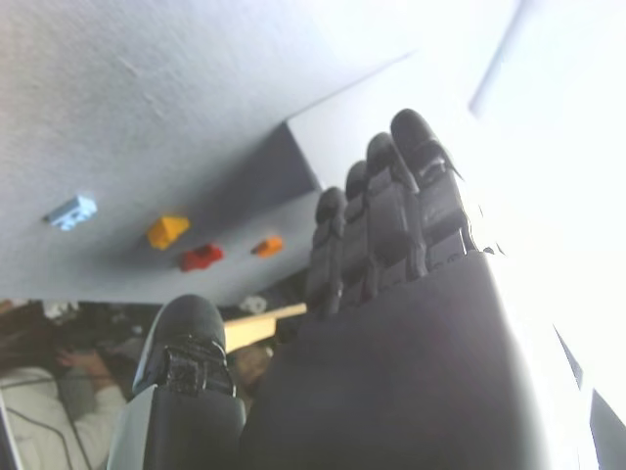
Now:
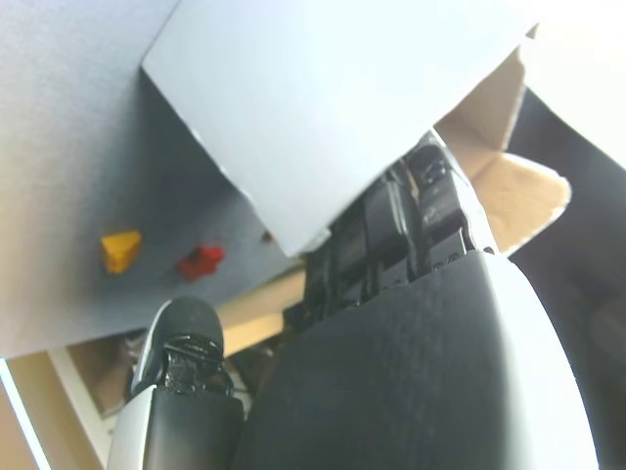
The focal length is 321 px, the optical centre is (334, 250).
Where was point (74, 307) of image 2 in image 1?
[89, 266]
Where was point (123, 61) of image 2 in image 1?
[276, 116]
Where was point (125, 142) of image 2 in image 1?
[237, 159]
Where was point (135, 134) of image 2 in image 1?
[246, 156]
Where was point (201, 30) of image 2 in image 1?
[340, 124]
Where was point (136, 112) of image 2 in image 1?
[258, 144]
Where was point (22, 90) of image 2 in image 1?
[218, 113]
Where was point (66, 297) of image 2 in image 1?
[94, 255]
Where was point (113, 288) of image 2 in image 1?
[129, 259]
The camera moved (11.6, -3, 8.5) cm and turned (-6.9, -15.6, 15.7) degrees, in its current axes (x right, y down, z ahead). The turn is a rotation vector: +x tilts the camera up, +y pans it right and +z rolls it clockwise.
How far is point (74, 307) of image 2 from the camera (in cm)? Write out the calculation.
Same point in image 1: (89, 266)
Lens distortion: small
Without the rotation = (89, 266) rotated by (6.9, 15.6, -15.7) degrees = (213, 273)
Disparity in x = 213 - 74 = 139 px
Pixels from centre = 213 - 334 = -121 px
Depth = (focal length * move right - pixels from centre * move ahead) / disparity = (321 * 11.6 - (-121) * 8.5) / 139 = (3723.6 - (-1028.5)) / 139 = 4752.1 / 139 = 34.2 cm
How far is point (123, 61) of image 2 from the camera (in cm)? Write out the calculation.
Same point in image 1: (276, 116)
Lens distortion: small
Without the rotation = (276, 116) rotated by (6.9, 15.6, -15.7) degrees = (322, 83)
Disparity in x = 322 - 123 = 199 px
Pixels from centre = 322 - 334 = -12 px
Depth = (focal length * move right - pixels from centre * move ahead) / disparity = (321 * 11.6 - (-12) * 8.5) / 199 = (3723.6 - (-102)) / 199 = 3825.6 / 199 = 19.2 cm
